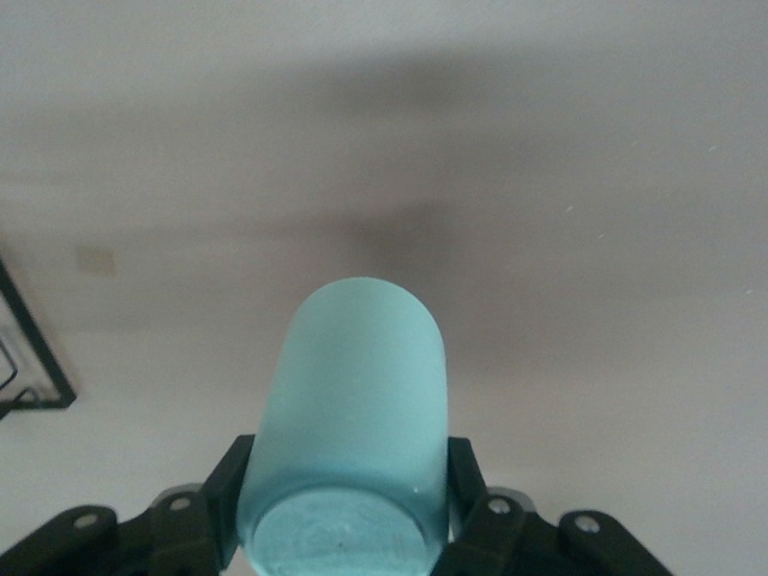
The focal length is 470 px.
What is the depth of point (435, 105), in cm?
28.5
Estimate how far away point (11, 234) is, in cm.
34.7
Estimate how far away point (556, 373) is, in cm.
38.5
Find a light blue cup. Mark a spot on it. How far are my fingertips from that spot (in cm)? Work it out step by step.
Where the fingertips would meet: at (356, 458), depth ≈ 16.4 cm
Light blue cup: at (342, 495), depth ≈ 11.9 cm
Forward = object depth - fingertip depth = 11.9 - 16.4 = -4.5 cm
Right of the fingertips ≈ -0.1 cm
Down from the fingertips ≈ -0.7 cm
Total distance = √(forward² + right² + down²) = √((-4.5)² + (-0.1)² + (-0.7)²) = 4.6 cm
